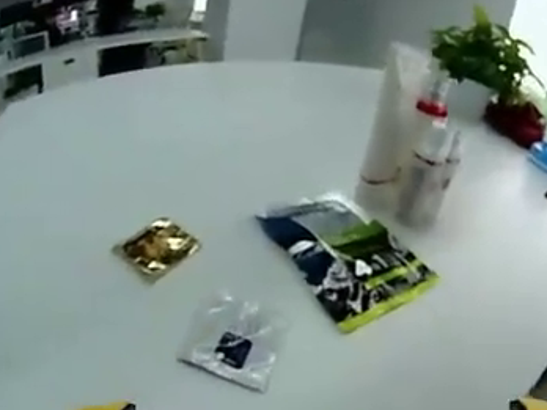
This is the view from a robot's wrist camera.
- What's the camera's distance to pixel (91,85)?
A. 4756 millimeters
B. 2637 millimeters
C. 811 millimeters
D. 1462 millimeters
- C. 811 millimeters
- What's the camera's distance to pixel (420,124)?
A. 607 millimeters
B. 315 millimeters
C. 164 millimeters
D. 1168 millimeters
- B. 315 millimeters
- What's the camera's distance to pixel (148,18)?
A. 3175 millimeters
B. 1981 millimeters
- A. 3175 millimeters
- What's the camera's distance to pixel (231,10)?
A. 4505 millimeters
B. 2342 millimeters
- B. 2342 millimeters
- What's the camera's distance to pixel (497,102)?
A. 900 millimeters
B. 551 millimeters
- A. 900 millimeters
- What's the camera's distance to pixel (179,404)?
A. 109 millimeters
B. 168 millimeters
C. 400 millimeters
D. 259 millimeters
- B. 168 millimeters
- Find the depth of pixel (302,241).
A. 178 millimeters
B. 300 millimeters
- B. 300 millimeters
